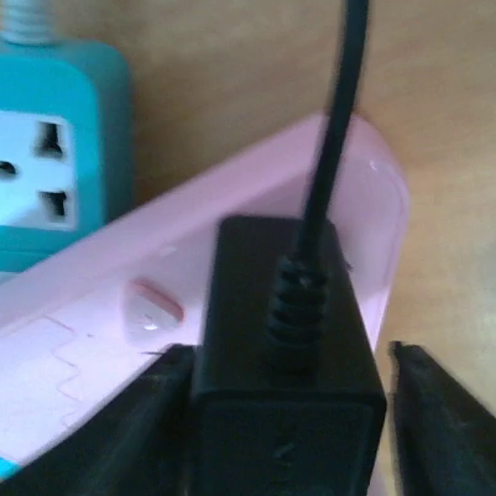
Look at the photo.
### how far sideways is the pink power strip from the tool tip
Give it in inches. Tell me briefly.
Approximately 2.4 inches left.

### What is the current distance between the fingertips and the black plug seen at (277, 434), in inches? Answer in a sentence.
The gap is 1.4 inches.

